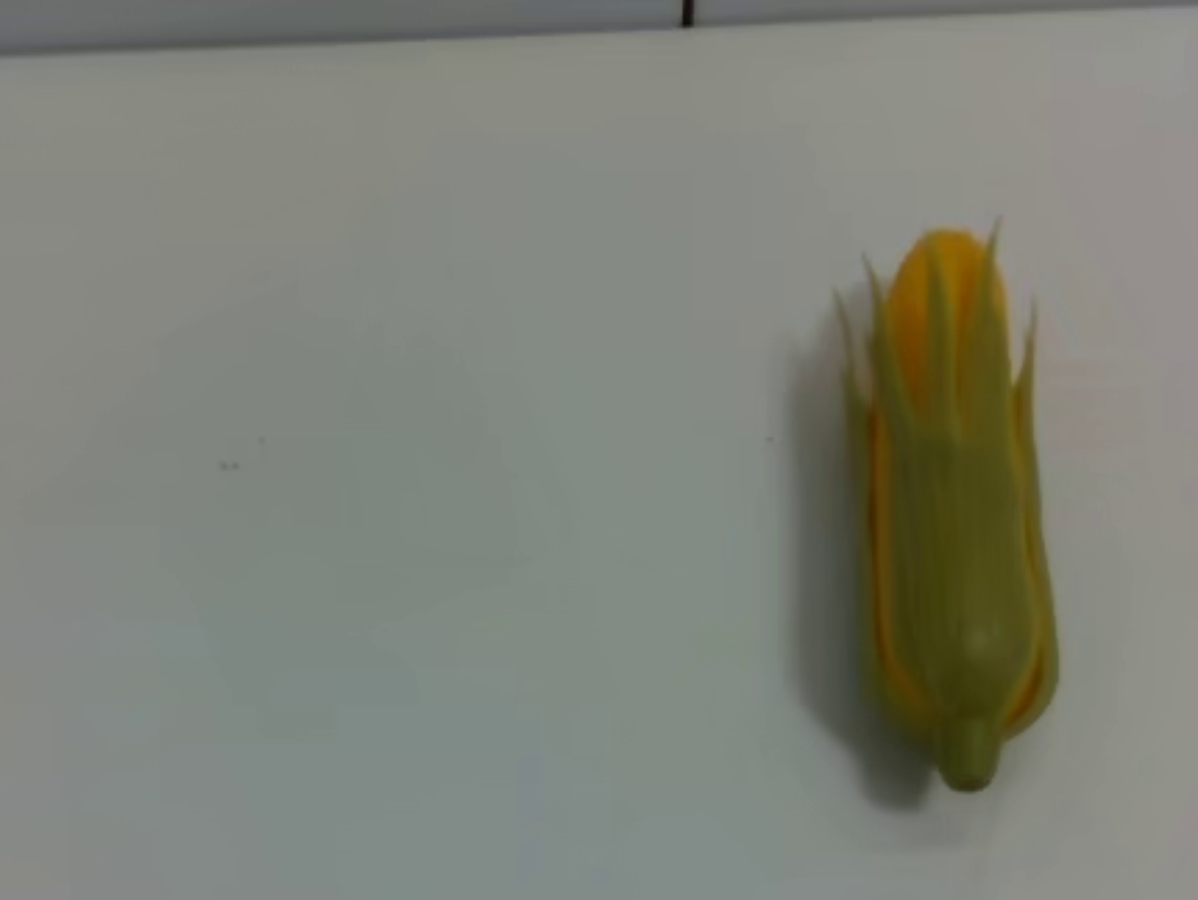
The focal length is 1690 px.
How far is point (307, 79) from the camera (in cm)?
62.5
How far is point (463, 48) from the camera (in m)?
0.635
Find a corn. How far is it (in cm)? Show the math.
Position in the image: (957, 525)
Endpoints: (861, 517), (1039, 503)
Span in the image = sqrt((1039 - 861)**2 + (517 - 503)**2) = 179 px
True span ~ 4.6 cm
Distance from the camera = focal length * true span / span in the image = 1690 * 4.6 / 179 = 43.4 cm
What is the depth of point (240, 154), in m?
0.599
